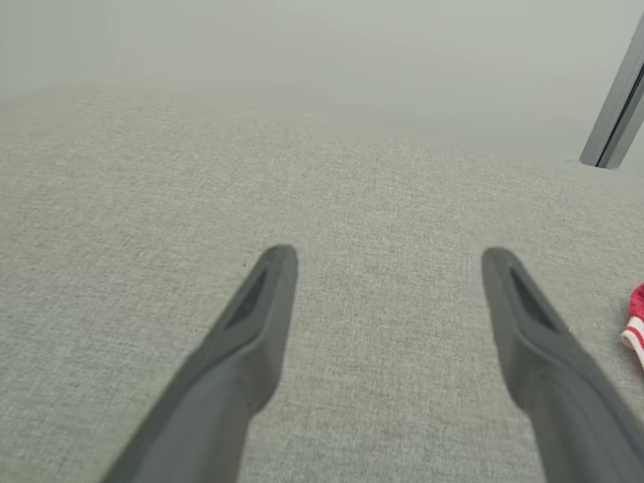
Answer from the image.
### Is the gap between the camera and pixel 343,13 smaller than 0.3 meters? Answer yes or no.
No.

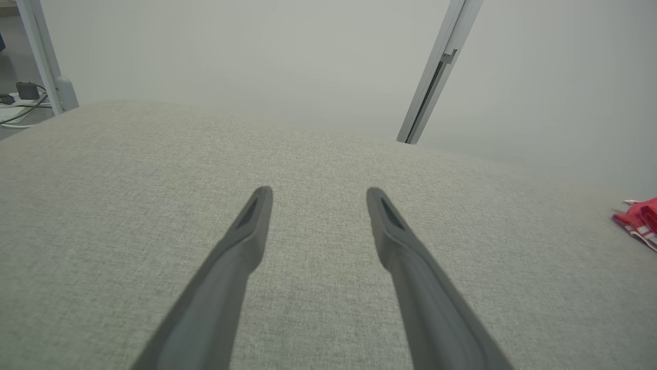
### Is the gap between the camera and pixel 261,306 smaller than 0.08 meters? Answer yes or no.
No.

